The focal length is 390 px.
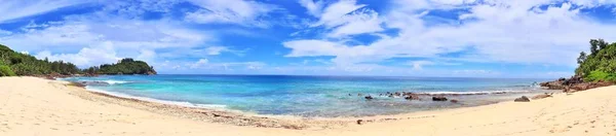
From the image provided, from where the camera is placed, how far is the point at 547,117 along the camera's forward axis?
13.4 meters

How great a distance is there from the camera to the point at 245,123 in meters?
16.6

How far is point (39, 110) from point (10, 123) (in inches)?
126

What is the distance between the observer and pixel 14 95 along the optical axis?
1848 centimetres

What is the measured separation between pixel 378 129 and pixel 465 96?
30.3 meters

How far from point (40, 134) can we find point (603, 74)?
62.5m

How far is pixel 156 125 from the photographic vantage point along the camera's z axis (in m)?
13.2

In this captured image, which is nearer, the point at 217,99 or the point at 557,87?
the point at 217,99

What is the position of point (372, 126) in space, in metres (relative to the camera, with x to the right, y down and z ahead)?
(2.58, 2.33, 15.77)

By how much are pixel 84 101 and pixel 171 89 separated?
3178 cm

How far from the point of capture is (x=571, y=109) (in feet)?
47.1

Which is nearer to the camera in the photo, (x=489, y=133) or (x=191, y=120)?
(x=489, y=133)

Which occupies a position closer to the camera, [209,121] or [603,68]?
[209,121]

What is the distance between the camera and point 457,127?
531 inches

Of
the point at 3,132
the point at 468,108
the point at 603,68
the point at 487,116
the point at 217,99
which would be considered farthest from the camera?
the point at 603,68

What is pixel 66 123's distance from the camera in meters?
12.0

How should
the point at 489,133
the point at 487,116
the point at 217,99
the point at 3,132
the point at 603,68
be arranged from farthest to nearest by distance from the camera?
the point at 603,68
the point at 217,99
the point at 487,116
the point at 489,133
the point at 3,132

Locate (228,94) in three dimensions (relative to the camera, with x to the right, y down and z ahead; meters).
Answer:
(-8.45, 2.78, 41.62)

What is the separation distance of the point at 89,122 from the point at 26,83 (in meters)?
27.0

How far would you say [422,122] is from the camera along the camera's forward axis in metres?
16.5

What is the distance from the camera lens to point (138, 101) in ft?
89.4

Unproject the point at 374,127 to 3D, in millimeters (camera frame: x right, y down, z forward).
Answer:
(2580, 2300, 15266)

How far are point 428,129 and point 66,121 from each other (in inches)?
470
